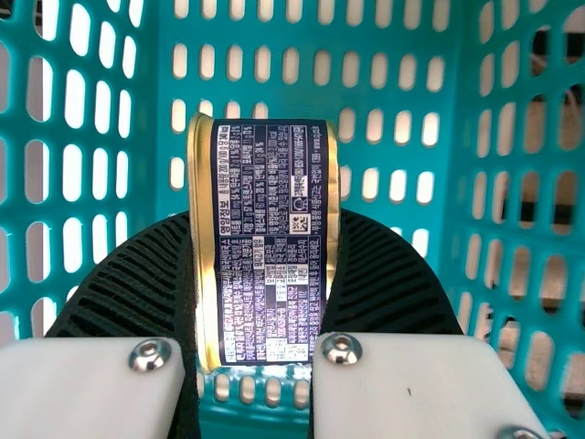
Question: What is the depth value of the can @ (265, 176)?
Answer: About 11.4 cm

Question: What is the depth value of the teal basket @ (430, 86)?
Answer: About 22.6 cm

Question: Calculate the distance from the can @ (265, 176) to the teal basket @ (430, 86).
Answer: About 16.3 cm

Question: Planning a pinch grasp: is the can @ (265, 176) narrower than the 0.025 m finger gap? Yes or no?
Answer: No

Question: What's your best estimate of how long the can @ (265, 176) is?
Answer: About 8.2 cm

